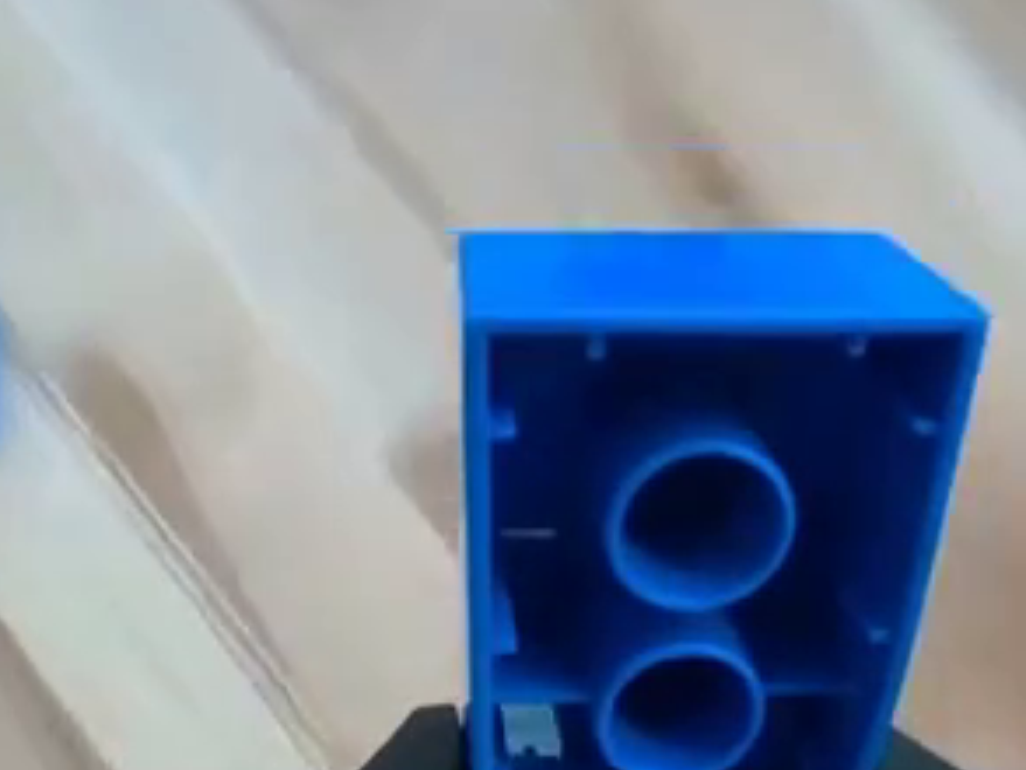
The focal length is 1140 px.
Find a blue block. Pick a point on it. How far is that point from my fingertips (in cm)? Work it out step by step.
Where the fingertips would meet: at (633, 753), depth ≈ 10.9 cm
Blue block: at (716, 376), depth ≈ 7.7 cm
Forward = object depth − fingertip depth = 7.7 − 10.9 = -3.2 cm
Right of the fingertips ≈ 0.3 cm
Down from the fingertips ≈ -3.1 cm
Straight-line distance = √(forward² + right² + down²) = √((-3.2)² + 0.3² + (-3.1)²) = 4.5 cm
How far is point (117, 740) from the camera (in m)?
0.24
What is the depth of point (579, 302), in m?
0.07
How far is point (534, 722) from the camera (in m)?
0.09
